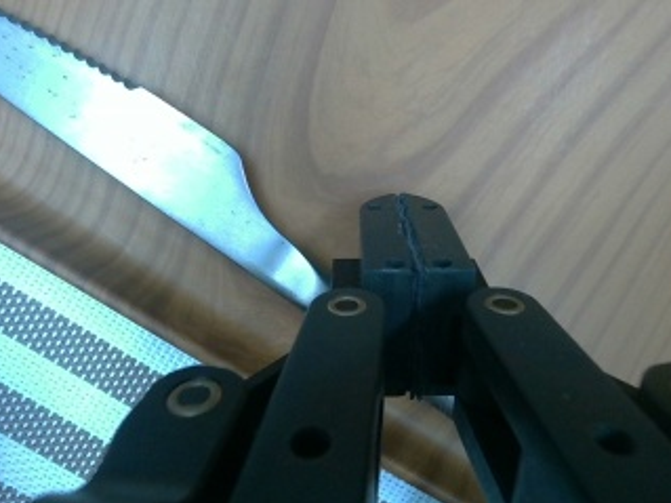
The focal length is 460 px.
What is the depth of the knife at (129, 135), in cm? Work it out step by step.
Actual size ≈ 2.0 cm
Opposite edges: (105, 170), (156, 97)
Size in pixels = √((156 − 105)² + (170 − 97)²) = 89 px
Distance from the camera = focal length × actual size / size in pixels = 460 × 2.0 / 89 = 10.3 cm
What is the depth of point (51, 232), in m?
0.102
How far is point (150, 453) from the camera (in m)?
0.051
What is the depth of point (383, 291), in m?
0.080
